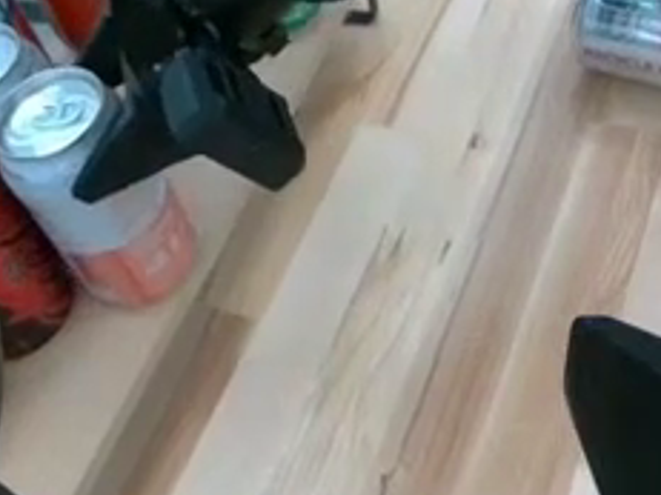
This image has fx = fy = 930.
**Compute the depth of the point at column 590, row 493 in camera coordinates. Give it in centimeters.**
Roughly 43.5 cm.

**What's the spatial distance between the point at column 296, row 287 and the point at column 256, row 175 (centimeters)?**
Roughly 18.7 cm.

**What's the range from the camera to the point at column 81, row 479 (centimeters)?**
Roughly 43.2 cm.

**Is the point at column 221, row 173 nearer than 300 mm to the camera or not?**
No.

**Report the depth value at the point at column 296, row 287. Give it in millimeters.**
Roughly 525 mm.

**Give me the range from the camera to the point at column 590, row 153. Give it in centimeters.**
Roughly 53.8 cm.

